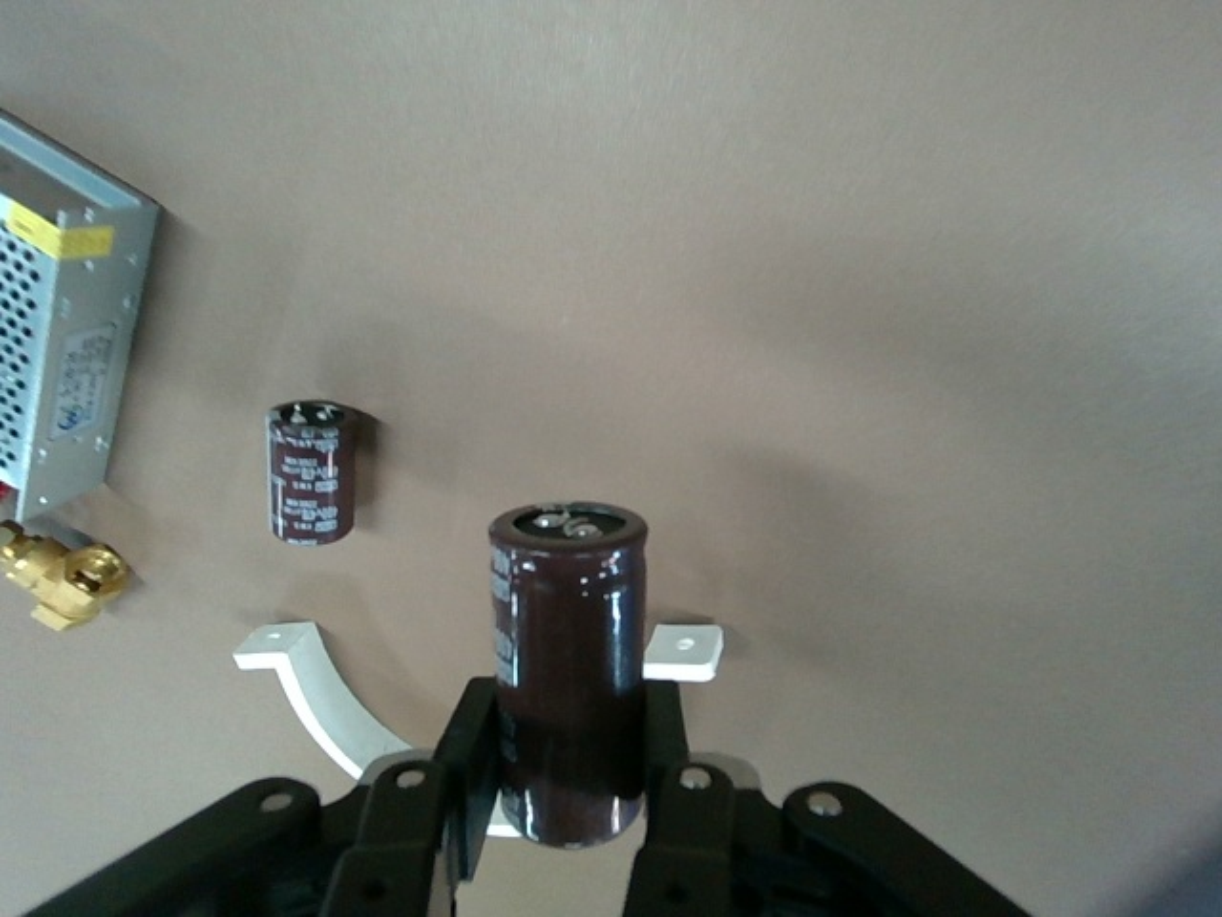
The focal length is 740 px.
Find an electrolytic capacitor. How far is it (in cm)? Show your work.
Pixel: (568, 661)
Endpoints: (568, 503), (568, 847)
Size in pixels = 847 − 503 = 344 px
Physical size ≈ 6.6 cm
Distance = focal length × physical size / size in pixels = 740 × 6.6 / 344 = 14.2 cm
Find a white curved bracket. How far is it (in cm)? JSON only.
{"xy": [314, 696], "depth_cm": 30.8}
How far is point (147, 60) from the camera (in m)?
0.24
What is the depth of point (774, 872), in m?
0.11
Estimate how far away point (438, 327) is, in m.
0.25
